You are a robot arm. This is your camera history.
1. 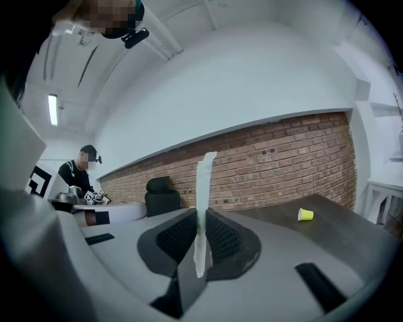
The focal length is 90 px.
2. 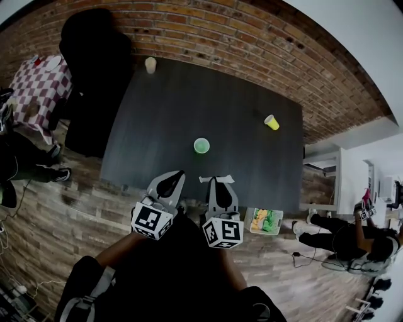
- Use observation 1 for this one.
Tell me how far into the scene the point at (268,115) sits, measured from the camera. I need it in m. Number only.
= 0.518
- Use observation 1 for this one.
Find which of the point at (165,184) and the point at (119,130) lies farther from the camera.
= point at (119,130)
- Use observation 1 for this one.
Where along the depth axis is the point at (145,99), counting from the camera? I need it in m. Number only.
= 0.974
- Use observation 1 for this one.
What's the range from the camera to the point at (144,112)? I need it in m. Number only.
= 0.960
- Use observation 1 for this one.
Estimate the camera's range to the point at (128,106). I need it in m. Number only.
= 1.127
